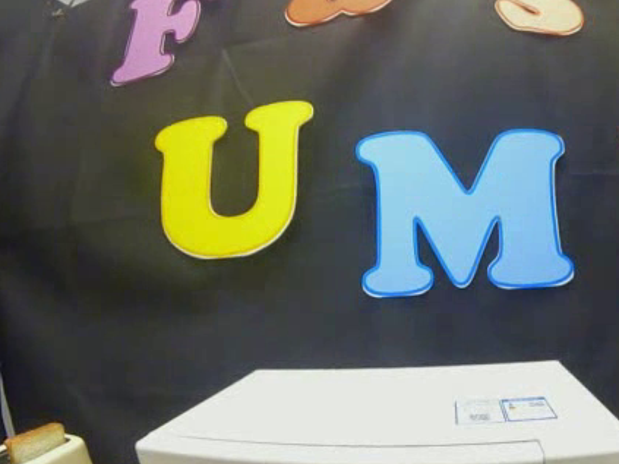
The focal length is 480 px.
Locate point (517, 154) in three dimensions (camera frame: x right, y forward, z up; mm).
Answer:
(337, 746, 161)

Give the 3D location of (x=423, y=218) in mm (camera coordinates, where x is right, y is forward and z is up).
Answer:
(184, 771, 27)

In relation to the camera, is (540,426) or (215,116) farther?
(215,116)

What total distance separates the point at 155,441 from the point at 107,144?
783mm

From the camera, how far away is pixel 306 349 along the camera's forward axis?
2.583 feet

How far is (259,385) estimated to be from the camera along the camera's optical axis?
20.60 inches

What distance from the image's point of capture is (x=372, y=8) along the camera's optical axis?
2.902ft

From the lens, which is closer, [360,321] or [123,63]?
[360,321]

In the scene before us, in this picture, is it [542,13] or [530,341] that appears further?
[542,13]

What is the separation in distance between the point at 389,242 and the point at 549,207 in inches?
10.77

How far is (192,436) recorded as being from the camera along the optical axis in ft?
1.18

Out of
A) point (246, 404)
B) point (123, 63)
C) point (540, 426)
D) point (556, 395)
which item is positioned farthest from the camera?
point (123, 63)

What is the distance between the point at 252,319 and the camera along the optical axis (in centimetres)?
81.8

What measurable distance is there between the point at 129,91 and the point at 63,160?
21.5 cm

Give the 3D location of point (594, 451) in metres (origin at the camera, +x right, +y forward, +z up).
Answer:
(0.179, 0.236, -0.160)

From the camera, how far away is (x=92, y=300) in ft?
2.90

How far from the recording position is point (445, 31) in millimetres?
827

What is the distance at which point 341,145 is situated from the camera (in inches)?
32.86

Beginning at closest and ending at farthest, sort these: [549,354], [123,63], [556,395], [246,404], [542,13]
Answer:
1. [556,395]
2. [246,404]
3. [549,354]
4. [542,13]
5. [123,63]

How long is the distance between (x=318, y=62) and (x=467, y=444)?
32.19 inches

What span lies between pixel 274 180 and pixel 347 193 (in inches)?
5.34

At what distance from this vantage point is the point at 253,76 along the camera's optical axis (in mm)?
913

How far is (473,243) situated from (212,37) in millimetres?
742
